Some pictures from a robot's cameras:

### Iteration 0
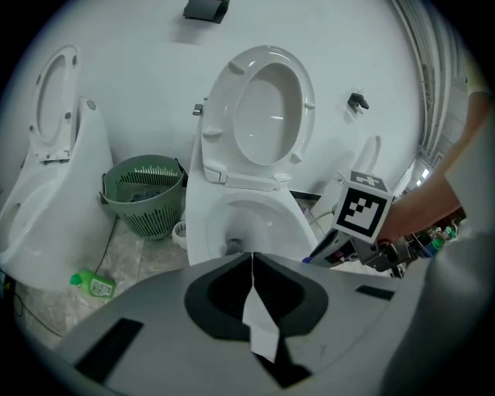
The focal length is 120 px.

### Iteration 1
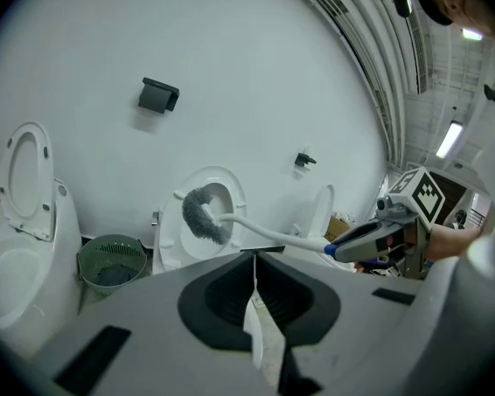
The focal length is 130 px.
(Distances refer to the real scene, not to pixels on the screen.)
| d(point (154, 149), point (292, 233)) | 1.255 m |
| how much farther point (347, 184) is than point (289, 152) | 0.695 m |
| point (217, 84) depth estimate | 0.590 m |
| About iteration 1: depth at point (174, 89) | 0.443 m |
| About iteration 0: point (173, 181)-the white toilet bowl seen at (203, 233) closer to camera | the white toilet bowl seen at (203, 233) |
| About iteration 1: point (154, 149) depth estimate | 0.609 m |
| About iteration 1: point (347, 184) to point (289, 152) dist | 1.381 m |
